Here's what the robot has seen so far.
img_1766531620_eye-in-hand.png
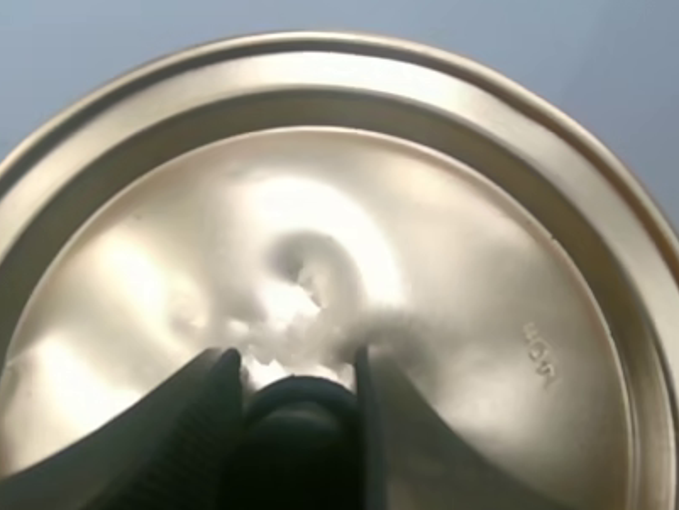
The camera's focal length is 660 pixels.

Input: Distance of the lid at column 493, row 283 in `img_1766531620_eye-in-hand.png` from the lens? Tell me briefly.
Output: Approximately 13.8 cm.
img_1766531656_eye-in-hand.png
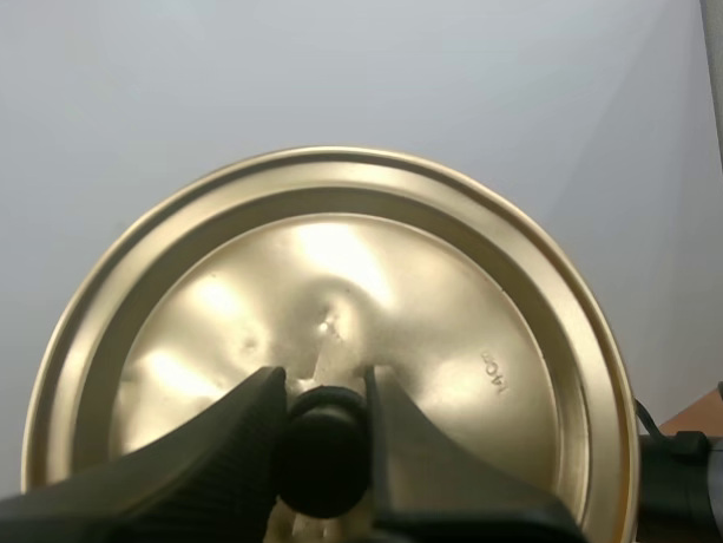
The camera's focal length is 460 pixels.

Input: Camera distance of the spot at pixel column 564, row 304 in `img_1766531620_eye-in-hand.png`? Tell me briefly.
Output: The depth is 13.7 cm.
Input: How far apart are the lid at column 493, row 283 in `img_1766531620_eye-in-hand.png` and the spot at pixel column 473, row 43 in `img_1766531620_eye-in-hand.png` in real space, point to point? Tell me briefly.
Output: That's roughly 33.5 cm.
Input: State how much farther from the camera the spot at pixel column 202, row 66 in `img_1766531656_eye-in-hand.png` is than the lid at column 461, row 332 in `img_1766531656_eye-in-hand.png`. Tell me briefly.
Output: The spot at pixel column 202, row 66 in `img_1766531656_eye-in-hand.png` sits 28.5 cm further back.
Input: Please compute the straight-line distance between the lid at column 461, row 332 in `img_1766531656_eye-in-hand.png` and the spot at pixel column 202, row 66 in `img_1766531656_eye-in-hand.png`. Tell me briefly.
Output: I'd say 39.3 cm.
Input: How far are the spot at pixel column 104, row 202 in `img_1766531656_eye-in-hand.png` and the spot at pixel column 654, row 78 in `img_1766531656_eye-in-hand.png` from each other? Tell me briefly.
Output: The distance is about 66.2 cm.
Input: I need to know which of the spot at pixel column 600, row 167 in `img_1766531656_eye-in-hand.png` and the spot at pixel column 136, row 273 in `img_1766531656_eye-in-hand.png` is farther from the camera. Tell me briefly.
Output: The more distant is the spot at pixel column 600, row 167 in `img_1766531656_eye-in-hand.png`.
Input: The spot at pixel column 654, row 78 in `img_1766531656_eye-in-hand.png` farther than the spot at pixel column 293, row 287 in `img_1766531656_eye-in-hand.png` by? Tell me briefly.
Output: About 44.0 cm.
